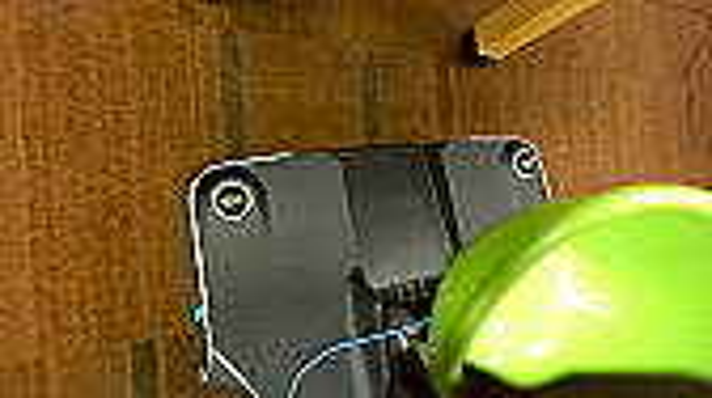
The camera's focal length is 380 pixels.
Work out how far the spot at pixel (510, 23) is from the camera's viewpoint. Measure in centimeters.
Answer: Approx. 90.0 centimeters.
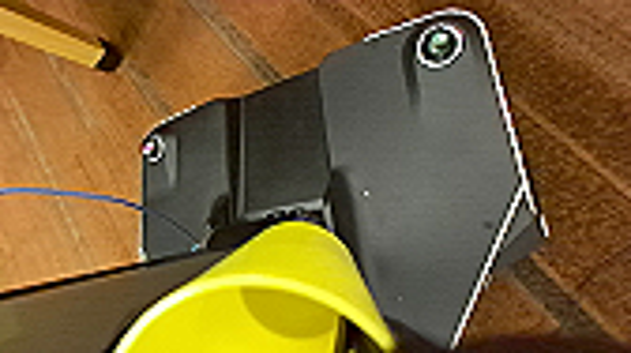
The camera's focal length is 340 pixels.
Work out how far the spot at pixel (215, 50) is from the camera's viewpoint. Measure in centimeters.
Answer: Approx. 96.3 centimeters.
